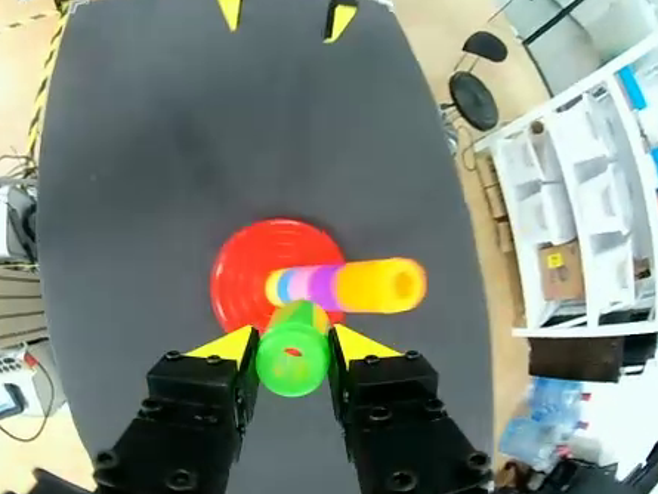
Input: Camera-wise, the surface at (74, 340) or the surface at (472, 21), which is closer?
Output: surface at (74, 340)
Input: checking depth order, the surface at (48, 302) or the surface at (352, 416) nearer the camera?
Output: surface at (352, 416)
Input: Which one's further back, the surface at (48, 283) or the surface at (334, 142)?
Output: surface at (334, 142)
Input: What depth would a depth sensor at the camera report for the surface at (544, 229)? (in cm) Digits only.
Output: 131.7
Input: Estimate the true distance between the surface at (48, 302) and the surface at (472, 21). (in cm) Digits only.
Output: 308.2
